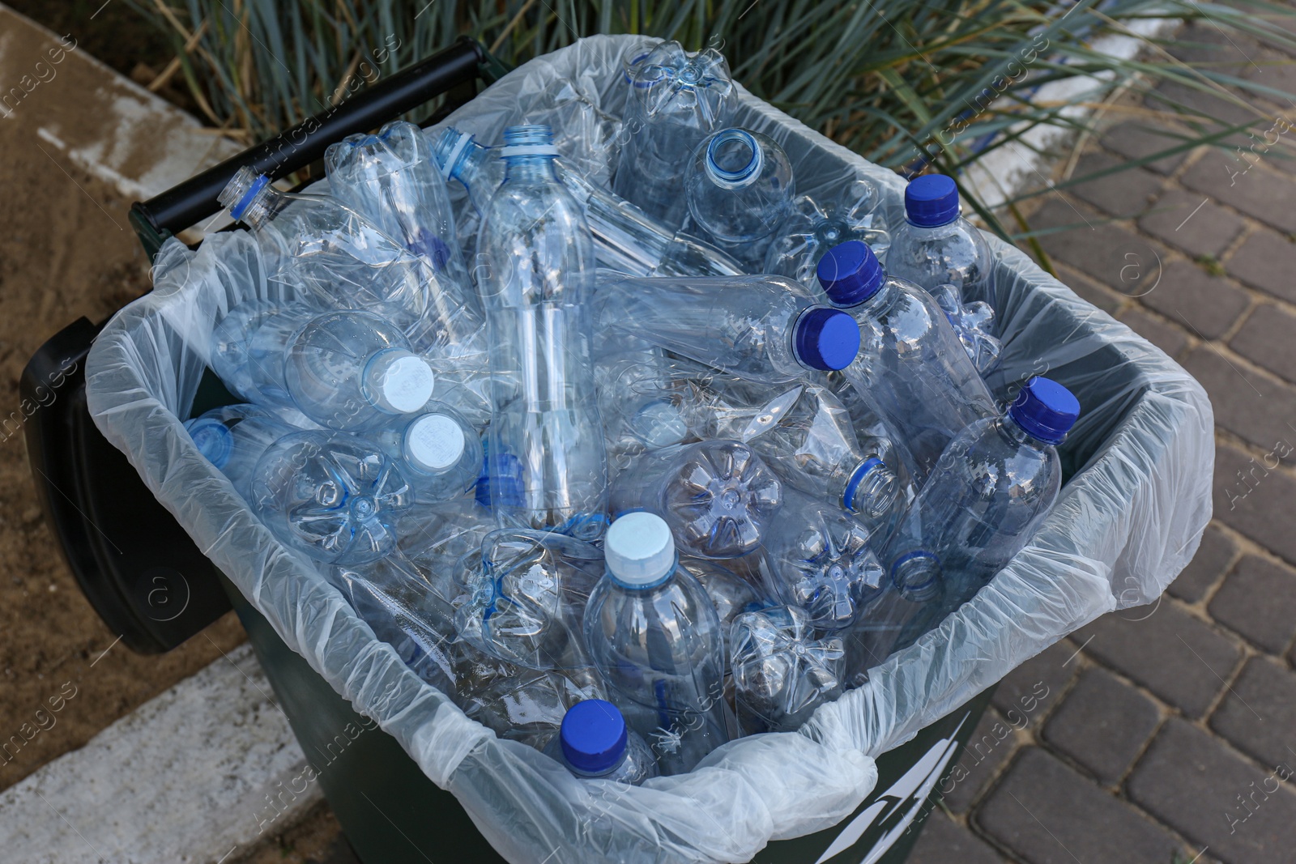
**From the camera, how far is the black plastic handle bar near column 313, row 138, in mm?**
950 millimetres.

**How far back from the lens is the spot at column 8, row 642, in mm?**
1303 millimetres.

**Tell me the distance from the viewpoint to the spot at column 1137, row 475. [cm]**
84.4 centimetres.

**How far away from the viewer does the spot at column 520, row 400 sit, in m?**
0.926 metres.

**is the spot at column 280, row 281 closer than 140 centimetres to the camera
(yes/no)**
Yes.

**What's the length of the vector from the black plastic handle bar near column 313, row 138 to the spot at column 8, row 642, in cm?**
64.7 centimetres.

